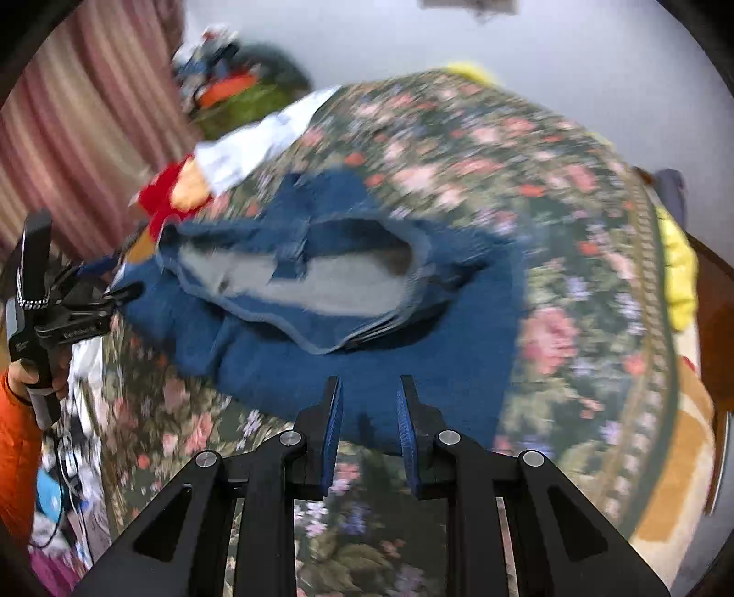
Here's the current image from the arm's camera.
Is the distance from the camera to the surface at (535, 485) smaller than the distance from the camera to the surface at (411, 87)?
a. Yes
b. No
a
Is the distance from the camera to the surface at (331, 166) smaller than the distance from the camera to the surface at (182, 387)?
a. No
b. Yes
a
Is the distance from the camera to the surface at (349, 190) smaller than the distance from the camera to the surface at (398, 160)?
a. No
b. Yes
b
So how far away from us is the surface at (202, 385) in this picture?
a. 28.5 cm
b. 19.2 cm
a
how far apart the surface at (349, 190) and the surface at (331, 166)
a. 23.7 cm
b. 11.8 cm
b
